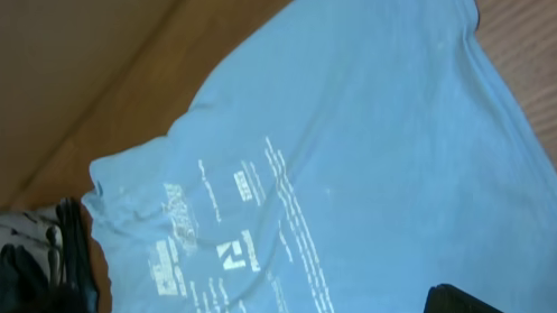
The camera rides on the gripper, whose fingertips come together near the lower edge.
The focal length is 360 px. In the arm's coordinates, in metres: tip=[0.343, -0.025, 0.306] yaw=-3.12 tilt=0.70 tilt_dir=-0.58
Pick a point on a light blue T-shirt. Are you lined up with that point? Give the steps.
Light blue T-shirt: at (345, 185)
Where the gripper would land if lowered vertically: (440, 192)
Offset right in the picture ≈ -0.097 m
Offset up in the picture ≈ 0.000 m
Picture right, in the arm's axes = (cos(yaw), sin(yaw)) = (cos(-3.12), sin(-3.12)) = (-1.000, -0.022)
Picture up, in the arm's axes = (-sin(yaw), cos(yaw)) = (0.022, -1.000)
Move = offset right × picture right + offset up × picture up = -0.097 × (-1.000, -0.022) + 0.000 × (0.022, -1.000) = (0.097, 0.002) m
Target = tip + move = (0.343, -0.025) + (0.097, 0.002) = (0.440, -0.023) m
Distance to move = √(0.097² + 0.002²) = 0.097 m
Lined up (within 0.02 m)? 0.097 ≥ 0.02, so no
